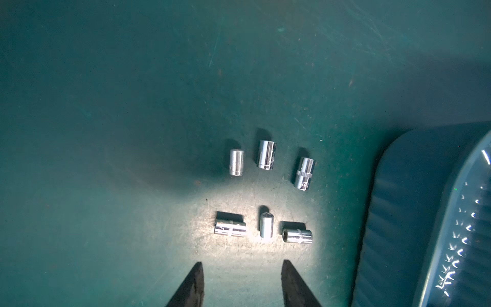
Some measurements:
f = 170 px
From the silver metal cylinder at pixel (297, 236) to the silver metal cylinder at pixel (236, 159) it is 8.6 cm.
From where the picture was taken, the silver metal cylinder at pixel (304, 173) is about 14.1 cm away.
